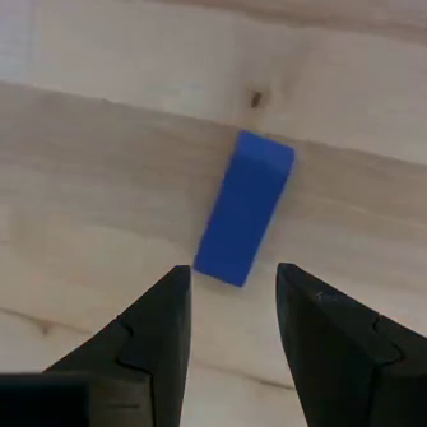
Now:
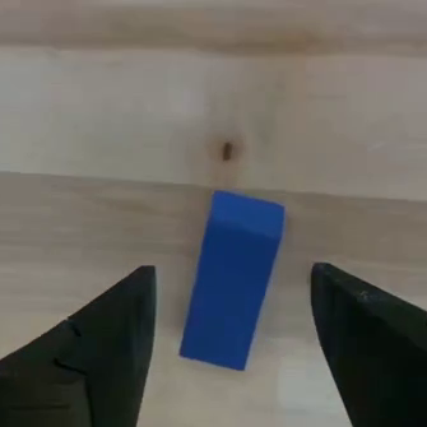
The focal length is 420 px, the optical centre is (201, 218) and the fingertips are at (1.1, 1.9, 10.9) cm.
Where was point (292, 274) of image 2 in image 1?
[293, 210]
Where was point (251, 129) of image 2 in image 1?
[278, 85]
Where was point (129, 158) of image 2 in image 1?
[174, 95]
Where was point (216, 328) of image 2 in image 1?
[224, 249]
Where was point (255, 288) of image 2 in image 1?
[260, 220]
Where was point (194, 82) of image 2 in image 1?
[238, 40]
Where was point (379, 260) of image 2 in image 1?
[362, 205]
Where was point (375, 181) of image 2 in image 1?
[368, 139]
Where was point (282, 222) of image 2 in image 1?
[291, 164]
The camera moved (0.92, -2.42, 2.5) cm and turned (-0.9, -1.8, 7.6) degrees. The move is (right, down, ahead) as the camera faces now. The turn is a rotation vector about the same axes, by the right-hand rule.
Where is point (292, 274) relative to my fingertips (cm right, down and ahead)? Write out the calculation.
Match in image 1: (293, 210)
Lens distortion: small
Without the rotation = (293, 210) rotated by (0.9, 1.8, -7.6) degrees = (305, 190)
Parallax in y = 190 - 274 = -84 px
Pixels from centre = 190 - 218 = -28 px
Depth = (focal length · move down - pixels from centre · move ahead) / parallax = (420 · (-2.42) - (-28) · 2.5) / (-84) = (-1016.4 - (-70)) / (-84) = -946.4 / (-84) = 11.3 cm
Right of the camera = (x - centre x) · depth / focal length = (292 - 201) · 11.3 / 420 = 2.4 cm
Down from the camera = (y - centre y) · depth / focal length = (274 - 218) · 11.3 / 420 = 1.5 cm
Offset = (right, down, depth) - fingertips = (2.4, 1.5, 11.3) - (1.1, 1.9, 10.9) = (1.3, -0.4, 0.4) cm
If I closed now, would that point be between the fingertips? yes
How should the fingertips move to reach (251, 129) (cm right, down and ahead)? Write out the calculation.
Match in image 1: (278, 85)
Lens distortion: small
Without the rotation = (278, 85) rotated by (0.9, 1.8, -7.6) degrees = (273, 67)
Parallax in y = 67 - 129 = -62 px
Pixels from centre = 67 - 218 = -151 px
Depth = (focal length · move down - pixels from centre · move ahead) / parallax = (420 · (-2.42) - (-151) · 2.5) / (-62) = (-1016.4 - (-377.5)) / (-62) = -638.9 / (-62) = 10.3 cm
Right of the camera = (x - centre x) · depth / focal length = (251 - 201) · 10.3 / 420 = 1.2 cm
Down from the camera = (y - centre y) · depth / focal length = (129 - 218) · 10.3 / 420 = -2.2 cm
Offset = (right, down, depth) - fingertips = (1.2, -2.2, 10.3) - (1.1, 1.9, 10.9) = (0.1, -4.1, -0.6) cm
If I closed now, would that point be between the fingertips? no
